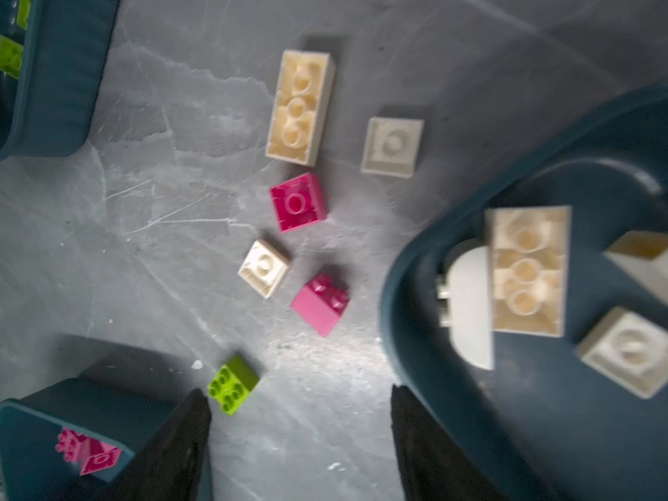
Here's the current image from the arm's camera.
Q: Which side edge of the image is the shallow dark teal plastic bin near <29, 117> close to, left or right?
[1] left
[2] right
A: [1]
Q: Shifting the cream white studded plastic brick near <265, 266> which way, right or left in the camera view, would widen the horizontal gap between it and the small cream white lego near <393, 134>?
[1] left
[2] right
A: [1]
